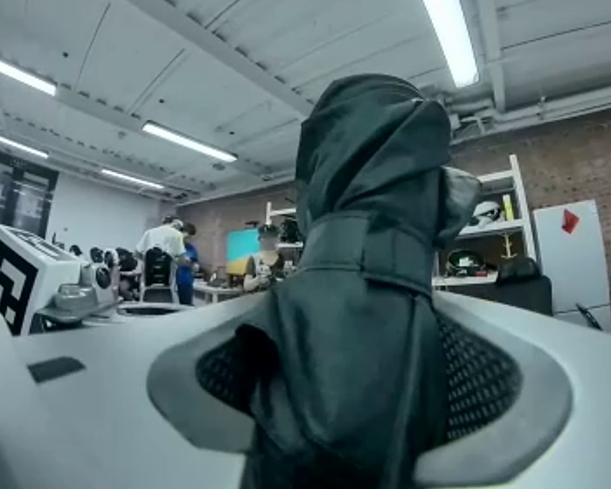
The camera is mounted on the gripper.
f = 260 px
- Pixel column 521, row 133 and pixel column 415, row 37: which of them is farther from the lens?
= pixel column 521, row 133
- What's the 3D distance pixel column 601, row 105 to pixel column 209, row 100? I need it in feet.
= 14.0
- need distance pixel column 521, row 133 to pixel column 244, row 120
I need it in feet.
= 11.0
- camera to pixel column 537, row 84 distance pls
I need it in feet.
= 5.5
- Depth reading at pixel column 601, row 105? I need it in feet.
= 4.3
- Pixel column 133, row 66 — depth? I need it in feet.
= 6.8
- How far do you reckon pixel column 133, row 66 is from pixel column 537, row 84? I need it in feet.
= 13.9
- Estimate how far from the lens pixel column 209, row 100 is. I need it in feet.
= 8.7
